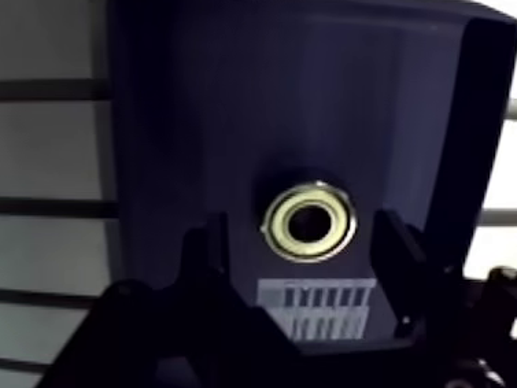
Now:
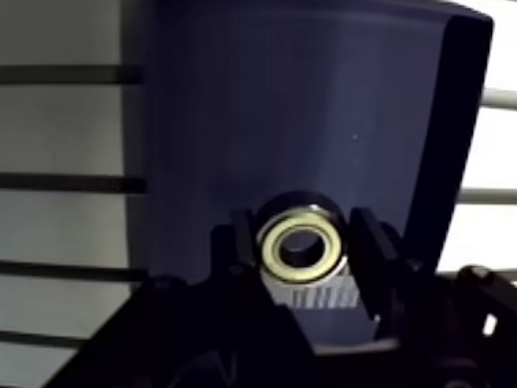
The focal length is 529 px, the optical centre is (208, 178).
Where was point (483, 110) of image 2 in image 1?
[510, 123]
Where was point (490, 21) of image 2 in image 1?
[516, 23]
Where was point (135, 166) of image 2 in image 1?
[111, 189]
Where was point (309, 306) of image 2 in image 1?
[311, 338]
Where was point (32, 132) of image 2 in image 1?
[2, 153]
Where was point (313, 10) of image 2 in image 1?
[309, 12]
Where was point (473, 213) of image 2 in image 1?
[494, 236]
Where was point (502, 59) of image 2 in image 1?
out of view
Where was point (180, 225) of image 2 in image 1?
[166, 254]
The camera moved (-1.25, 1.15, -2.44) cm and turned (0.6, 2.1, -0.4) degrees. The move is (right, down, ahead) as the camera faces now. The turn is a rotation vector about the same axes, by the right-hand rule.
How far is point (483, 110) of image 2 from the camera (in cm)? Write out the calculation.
Same point in image 1: (510, 123)
Lens distortion: too large to triangulate
Depth ≈ 21.3 cm
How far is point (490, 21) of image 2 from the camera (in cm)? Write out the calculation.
Same point in image 1: (516, 23)
Lens distortion: too large to triangulate
Depth ≈ 16.5 cm
